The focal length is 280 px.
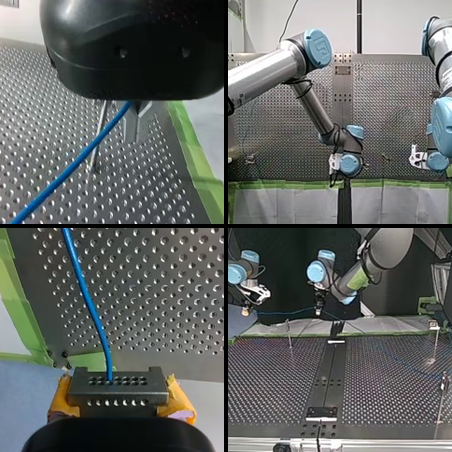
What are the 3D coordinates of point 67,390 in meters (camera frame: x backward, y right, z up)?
(-0.121, -0.019, -0.022)

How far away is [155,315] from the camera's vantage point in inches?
15.07

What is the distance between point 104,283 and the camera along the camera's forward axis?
36.5 centimetres

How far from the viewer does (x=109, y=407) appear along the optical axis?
0.115 meters

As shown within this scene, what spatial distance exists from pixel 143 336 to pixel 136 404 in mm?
307

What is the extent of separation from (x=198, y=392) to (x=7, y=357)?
36.2cm

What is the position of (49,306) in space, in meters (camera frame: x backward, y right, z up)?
(-0.415, -0.091, 0.049)

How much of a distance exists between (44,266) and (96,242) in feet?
0.271

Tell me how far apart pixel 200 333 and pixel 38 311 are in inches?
9.39

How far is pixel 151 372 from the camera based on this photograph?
12.8 cm

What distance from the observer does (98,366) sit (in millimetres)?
483

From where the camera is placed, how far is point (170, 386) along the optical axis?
0.123 metres

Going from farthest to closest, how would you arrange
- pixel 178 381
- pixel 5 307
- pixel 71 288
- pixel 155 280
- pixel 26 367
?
pixel 26 367
pixel 178 381
pixel 5 307
pixel 71 288
pixel 155 280

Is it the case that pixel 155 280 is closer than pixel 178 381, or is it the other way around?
pixel 155 280

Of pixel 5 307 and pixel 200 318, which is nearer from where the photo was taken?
pixel 200 318

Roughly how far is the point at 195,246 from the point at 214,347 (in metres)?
0.159

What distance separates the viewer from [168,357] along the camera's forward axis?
43.7cm

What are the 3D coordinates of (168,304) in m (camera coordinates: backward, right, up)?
(-0.366, 0.073, 0.047)

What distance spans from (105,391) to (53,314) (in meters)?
0.327

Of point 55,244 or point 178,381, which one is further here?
point 178,381

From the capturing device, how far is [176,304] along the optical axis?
36.4 cm

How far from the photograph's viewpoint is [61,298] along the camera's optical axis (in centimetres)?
40.2

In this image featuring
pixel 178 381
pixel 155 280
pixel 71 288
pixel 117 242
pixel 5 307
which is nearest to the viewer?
pixel 117 242
